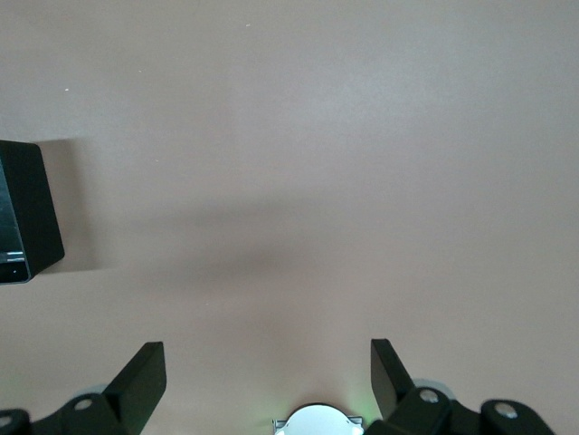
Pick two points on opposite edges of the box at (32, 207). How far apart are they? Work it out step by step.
Physical span ≈ 23.4 cm
Edges: (32, 143), (32, 278)
Span in pixels = 278 - 143 = 135 px
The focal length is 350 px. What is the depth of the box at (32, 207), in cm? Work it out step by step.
Distance from the camera = focal length * physical span / span in pixels = 350 * 23.4 / 135 = 60.7 cm
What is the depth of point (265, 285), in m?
0.68
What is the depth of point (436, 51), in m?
0.57
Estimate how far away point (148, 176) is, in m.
0.64
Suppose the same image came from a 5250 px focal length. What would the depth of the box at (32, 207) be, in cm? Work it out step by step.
Distance from the camera = focal length * physical span / span in pixels = 5250 * 23.4 / 135 = 910.0 cm
